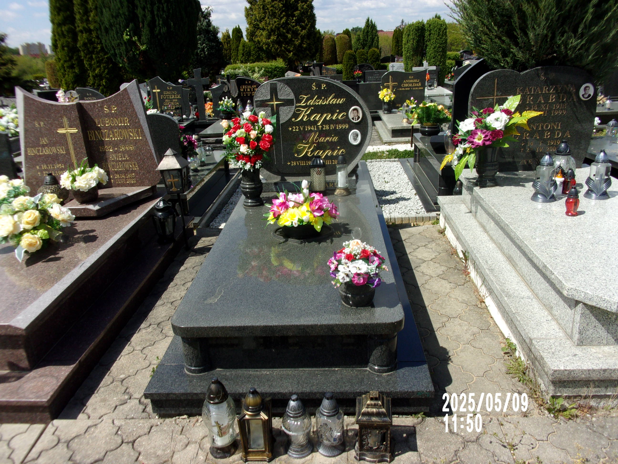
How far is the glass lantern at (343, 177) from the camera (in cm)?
368.6
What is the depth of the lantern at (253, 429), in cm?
179.8
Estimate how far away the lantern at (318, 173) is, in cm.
338.4
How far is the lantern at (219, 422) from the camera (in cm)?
170.4
